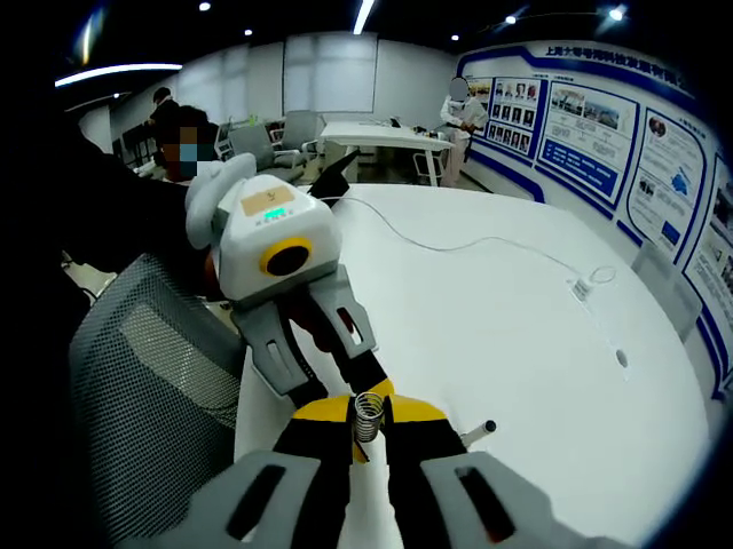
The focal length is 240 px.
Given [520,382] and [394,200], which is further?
[394,200]

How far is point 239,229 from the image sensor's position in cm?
10.2

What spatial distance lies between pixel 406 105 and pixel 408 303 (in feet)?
15.179

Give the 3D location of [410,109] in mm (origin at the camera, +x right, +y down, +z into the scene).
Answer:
(737, -3214, 3586)

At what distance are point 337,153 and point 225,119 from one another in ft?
9.351

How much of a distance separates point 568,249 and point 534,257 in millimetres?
201

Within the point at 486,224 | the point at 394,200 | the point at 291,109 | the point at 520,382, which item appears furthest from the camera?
the point at 291,109

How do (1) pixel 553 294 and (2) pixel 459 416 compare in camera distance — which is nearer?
(2) pixel 459 416

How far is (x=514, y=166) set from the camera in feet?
7.974

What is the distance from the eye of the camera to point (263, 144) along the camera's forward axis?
1.892 m

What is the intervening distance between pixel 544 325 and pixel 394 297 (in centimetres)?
24.7

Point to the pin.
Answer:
[478,436]

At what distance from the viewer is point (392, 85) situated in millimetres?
3241

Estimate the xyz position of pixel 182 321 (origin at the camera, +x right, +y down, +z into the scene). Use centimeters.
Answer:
(-19.5, 4.1, 19.3)

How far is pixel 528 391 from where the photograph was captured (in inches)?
8.87

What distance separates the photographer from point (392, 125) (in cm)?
278.3

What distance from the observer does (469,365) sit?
0.257 metres

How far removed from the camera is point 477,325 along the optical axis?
305 mm

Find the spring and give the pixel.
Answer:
[368,416]
